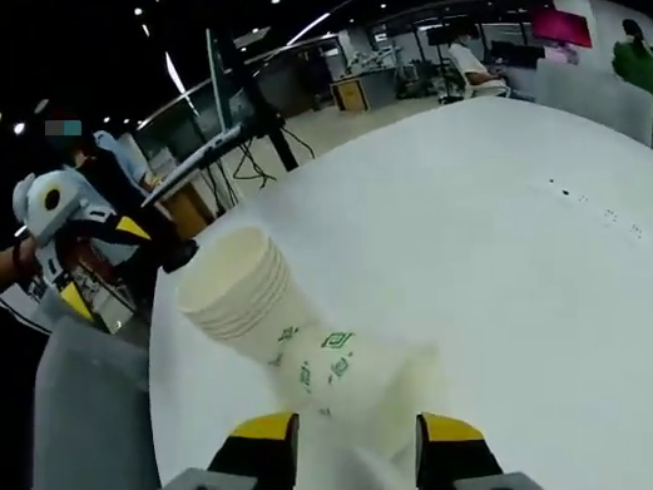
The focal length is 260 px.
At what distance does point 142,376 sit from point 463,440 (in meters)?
0.40

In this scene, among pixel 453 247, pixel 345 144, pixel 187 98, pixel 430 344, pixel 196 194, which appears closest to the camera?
pixel 430 344

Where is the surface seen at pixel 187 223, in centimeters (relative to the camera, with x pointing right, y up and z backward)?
(-98.2, 18.2, -167.7)

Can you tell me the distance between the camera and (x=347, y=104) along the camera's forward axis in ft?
14.27

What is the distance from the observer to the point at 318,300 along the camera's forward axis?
0.839 ft

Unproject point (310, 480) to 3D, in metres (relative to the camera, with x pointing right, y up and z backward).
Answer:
(-0.017, -0.158, -0.126)

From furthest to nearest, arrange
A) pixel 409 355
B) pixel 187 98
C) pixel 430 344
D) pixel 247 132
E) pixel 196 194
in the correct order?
pixel 187 98
pixel 196 194
pixel 247 132
pixel 430 344
pixel 409 355

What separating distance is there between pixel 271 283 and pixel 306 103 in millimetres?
6394

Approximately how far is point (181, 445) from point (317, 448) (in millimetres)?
155

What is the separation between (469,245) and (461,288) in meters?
0.06

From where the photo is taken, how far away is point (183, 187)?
63.65 inches

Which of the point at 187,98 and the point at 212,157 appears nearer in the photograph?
the point at 212,157

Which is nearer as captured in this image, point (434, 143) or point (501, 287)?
point (501, 287)

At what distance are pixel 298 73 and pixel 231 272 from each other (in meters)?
6.39

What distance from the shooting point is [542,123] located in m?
0.44

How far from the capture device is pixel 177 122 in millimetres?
4258

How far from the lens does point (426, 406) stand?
0.464 ft

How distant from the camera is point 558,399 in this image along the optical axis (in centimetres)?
10.0

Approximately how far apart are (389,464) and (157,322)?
401 millimetres

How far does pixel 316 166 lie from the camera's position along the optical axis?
575 mm

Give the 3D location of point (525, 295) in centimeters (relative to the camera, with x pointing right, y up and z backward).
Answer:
(16.5, -3.6, -17.0)

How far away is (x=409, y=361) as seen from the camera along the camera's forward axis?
114mm

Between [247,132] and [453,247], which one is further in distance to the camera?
[247,132]
